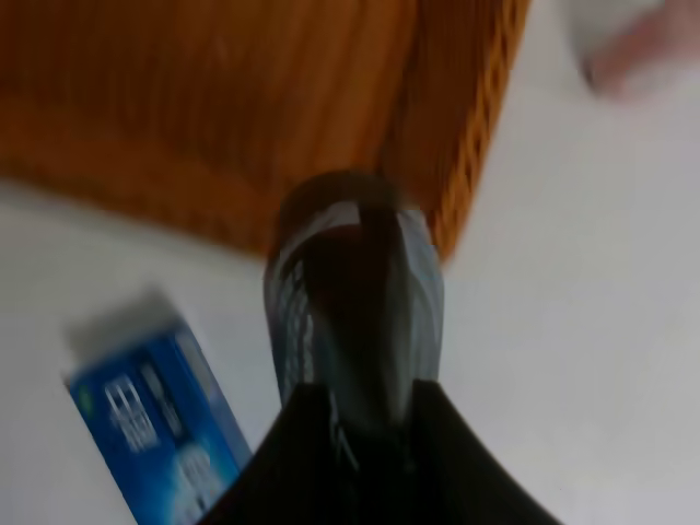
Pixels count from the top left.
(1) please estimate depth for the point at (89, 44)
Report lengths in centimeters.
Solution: 33.9 centimeters.
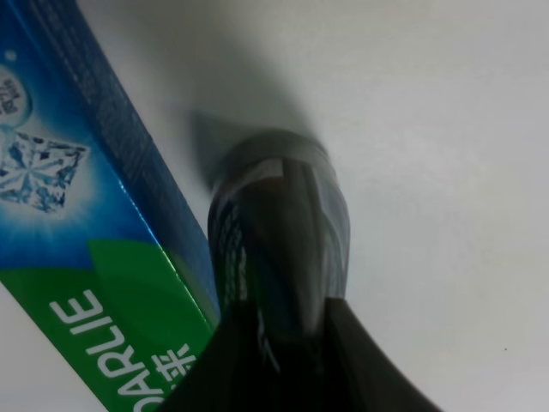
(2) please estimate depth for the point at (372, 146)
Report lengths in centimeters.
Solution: 19.1 centimeters.
